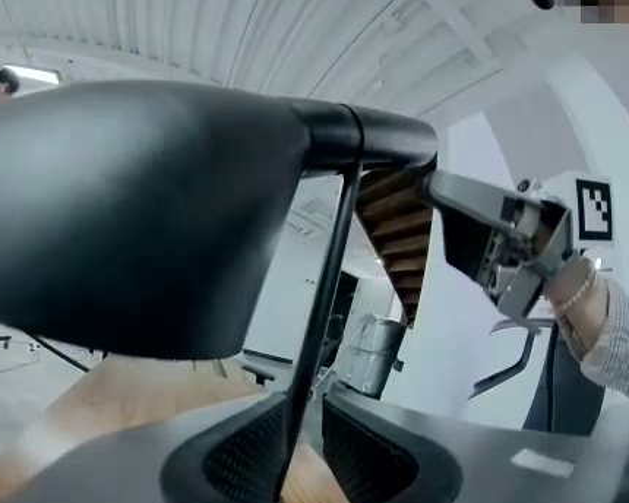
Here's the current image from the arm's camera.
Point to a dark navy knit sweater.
No dark navy knit sweater in view, so I can't say.
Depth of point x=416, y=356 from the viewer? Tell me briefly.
The distance from the camera to point x=416, y=356 is 40.8 in.
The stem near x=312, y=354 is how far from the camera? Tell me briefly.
Along the camera's viewing axis, the stem near x=312, y=354 is 4.5 in out.
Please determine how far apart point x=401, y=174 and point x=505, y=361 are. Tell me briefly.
The direct distance between point x=401, y=174 and point x=505, y=361 works out to 84.1 in.
